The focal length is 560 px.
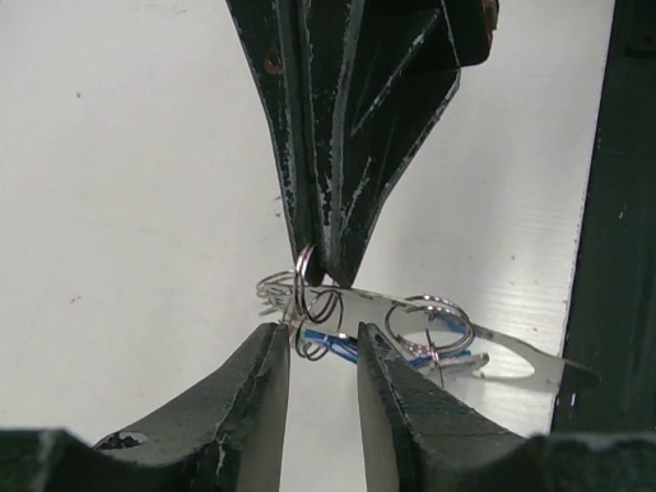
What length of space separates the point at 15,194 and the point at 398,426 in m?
0.594

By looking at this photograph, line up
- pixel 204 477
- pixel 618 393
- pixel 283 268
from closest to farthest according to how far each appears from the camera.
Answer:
1. pixel 204 477
2. pixel 618 393
3. pixel 283 268

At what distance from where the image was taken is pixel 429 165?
0.440 m

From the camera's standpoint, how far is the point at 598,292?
14.60 inches

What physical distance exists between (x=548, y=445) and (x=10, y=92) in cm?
71.6

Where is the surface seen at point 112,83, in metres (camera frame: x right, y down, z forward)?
(-0.222, -0.167, 0.574)

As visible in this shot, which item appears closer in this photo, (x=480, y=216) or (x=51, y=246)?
(x=480, y=216)

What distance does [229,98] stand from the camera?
52.3 cm

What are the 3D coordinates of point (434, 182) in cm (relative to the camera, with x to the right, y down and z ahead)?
(8.3, -4.9, 43.3)

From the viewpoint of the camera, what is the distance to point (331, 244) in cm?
13.8

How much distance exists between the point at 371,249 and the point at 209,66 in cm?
25.7

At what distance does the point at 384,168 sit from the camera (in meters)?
0.158

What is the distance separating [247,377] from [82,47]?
0.616 metres

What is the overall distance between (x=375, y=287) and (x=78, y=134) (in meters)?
0.356

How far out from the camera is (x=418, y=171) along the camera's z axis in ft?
1.447

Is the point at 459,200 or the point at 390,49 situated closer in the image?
the point at 390,49

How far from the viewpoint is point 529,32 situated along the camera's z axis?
1.496 ft

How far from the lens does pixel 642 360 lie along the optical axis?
349 millimetres

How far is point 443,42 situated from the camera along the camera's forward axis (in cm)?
16.0

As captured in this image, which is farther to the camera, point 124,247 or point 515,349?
point 124,247

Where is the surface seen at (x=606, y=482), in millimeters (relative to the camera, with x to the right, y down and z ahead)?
(16, 14, 31)

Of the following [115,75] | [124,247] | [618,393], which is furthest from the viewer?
[115,75]

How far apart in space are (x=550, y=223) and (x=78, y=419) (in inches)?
16.08
